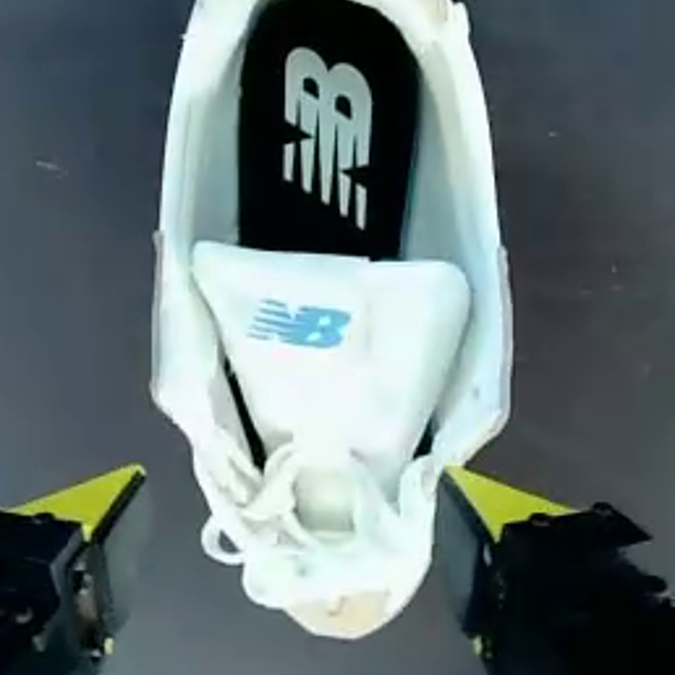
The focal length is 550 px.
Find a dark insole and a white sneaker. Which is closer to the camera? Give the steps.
Dark insole: at (330, 79), depth ≈ 17.1 cm
White sneaker: at (330, 310), depth ≈ 13.1 cm
Compare the depths: 13.1 < 17.1
Closer to the camera: white sneaker
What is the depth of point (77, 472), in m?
0.285
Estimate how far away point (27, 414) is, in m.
0.282
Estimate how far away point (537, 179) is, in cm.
20.8
